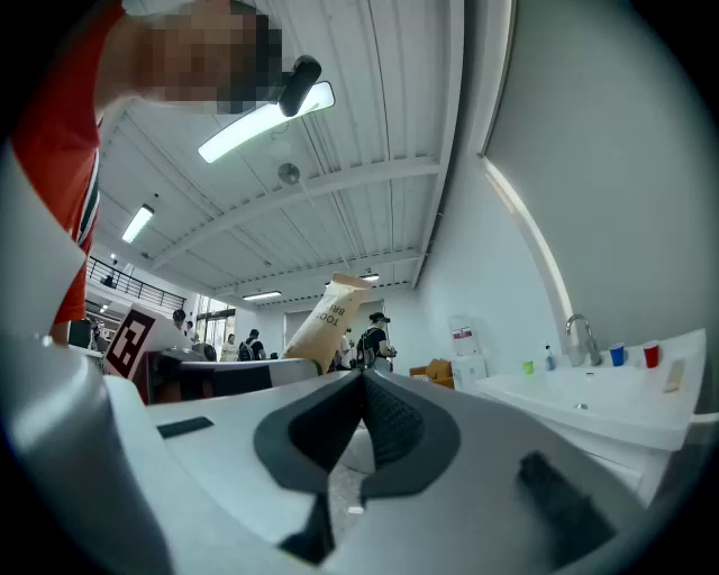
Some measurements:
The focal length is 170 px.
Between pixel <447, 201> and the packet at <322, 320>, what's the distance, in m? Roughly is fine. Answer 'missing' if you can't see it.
Around 2.4m
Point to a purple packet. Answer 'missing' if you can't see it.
missing
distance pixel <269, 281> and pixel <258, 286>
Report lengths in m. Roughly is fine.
Around 0.3m
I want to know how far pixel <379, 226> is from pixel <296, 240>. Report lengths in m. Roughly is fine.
Around 1.4m
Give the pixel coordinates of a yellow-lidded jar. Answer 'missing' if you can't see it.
missing
